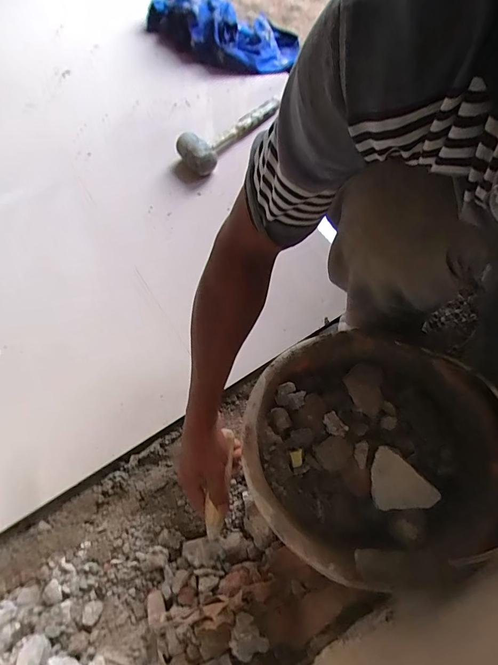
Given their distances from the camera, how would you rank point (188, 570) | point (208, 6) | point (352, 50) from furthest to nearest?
point (208, 6) > point (188, 570) > point (352, 50)

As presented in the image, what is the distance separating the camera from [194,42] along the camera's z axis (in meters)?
1.015

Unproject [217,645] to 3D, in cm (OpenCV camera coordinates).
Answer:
(-3.8, 37.5, 44.4)

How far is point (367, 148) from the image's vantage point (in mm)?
236

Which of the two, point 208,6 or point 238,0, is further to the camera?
point 238,0

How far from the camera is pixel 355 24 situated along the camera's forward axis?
0.665 feet

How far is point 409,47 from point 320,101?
0.204ft

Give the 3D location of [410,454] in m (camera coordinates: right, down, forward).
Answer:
(0.197, 0.150, 0.453)

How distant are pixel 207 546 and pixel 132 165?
867 mm

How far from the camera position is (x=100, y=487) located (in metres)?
0.569

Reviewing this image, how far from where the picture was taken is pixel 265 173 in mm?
328

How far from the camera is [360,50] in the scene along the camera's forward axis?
20.5cm

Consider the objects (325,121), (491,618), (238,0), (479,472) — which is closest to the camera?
(325,121)

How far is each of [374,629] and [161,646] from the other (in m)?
0.272

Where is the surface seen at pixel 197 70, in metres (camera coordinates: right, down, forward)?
(-0.128, -0.649, 0.919)

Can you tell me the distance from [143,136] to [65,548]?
87.4 centimetres

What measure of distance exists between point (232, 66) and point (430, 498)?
1045mm

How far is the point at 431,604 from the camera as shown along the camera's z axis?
1.133 ft

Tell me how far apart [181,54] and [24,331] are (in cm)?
102.4

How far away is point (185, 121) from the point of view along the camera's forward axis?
0.966 metres

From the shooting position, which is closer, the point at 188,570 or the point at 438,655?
the point at 438,655

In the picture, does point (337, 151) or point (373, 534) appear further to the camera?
point (373, 534)

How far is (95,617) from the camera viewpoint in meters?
0.509
